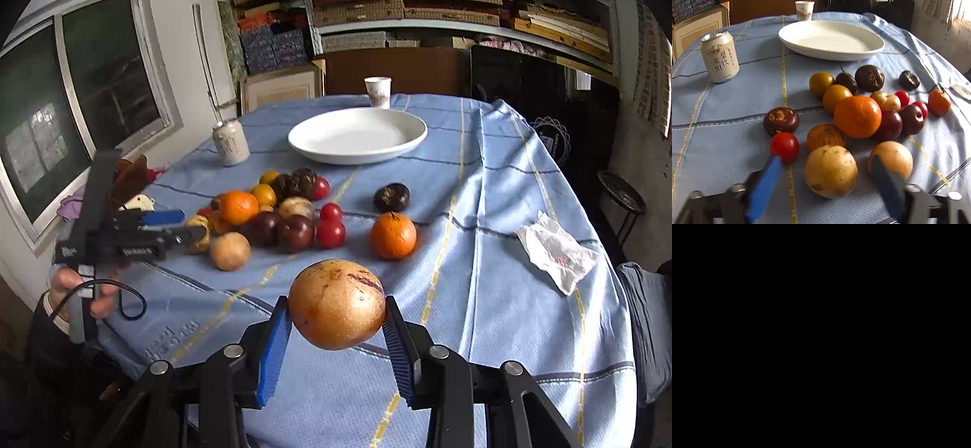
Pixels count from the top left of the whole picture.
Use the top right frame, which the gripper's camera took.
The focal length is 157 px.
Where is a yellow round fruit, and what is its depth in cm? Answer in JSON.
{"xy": [830, 170], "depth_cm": 10.6}
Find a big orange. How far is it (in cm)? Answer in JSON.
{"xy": [856, 116], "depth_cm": 13.6}
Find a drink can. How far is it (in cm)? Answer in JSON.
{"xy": [719, 56], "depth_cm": 20.3}
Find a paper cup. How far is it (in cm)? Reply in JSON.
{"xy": [804, 10], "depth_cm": 47.2}
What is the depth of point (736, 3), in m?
0.89
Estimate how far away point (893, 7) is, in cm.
116.8
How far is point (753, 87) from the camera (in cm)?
23.4
